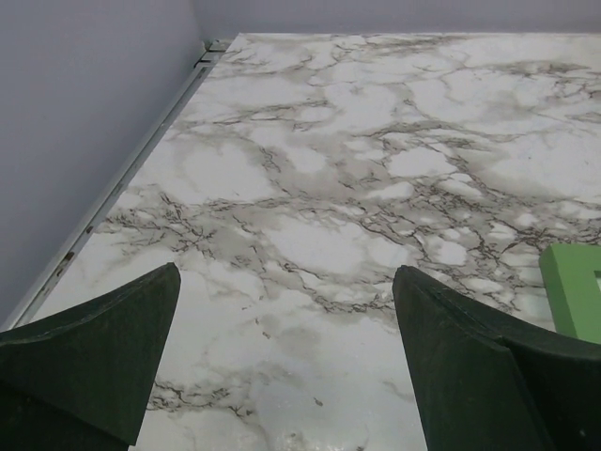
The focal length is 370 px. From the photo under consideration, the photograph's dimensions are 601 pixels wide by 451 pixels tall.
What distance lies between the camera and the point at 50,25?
32.3cm

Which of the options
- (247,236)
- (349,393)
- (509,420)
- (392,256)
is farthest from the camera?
(247,236)

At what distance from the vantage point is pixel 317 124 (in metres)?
0.379

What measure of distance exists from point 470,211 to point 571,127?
15.2 centimetres

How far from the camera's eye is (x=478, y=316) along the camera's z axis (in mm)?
92

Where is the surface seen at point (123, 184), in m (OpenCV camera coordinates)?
(-0.182, -0.046, 0.371)

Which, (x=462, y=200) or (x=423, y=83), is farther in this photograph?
(x=423, y=83)

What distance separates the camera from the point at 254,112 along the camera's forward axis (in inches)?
15.89

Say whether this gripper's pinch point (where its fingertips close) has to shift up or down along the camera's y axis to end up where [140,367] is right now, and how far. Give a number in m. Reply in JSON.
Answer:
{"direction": "down", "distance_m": 0.024}

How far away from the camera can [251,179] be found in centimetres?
33.7

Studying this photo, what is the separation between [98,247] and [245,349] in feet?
0.534

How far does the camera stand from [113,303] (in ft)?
0.332

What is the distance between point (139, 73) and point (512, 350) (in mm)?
487

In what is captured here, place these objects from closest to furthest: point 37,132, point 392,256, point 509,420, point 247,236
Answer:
point 509,420
point 392,256
point 247,236
point 37,132

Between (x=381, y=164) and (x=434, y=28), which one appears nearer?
(x=381, y=164)

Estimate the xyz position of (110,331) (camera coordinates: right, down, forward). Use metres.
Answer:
(-0.050, 0.027, 0.096)

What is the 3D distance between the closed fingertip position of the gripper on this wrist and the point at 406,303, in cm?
4.7

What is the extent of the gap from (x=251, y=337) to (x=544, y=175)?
0.272 meters

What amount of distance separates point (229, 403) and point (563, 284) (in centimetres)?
21.6

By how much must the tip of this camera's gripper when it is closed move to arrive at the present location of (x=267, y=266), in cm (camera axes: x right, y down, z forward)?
(-2.0, 0.9, 12.7)

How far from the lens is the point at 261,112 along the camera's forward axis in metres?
0.402

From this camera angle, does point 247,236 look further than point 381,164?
No

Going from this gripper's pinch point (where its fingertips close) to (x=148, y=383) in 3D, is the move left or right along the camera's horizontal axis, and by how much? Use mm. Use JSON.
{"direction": "left", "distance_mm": 44}

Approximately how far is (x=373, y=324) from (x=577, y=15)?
47.3 centimetres

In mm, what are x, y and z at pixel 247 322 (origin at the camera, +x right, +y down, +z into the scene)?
(-38, 63, 249)

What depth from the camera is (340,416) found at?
0.682 ft

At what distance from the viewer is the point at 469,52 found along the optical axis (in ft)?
1.450
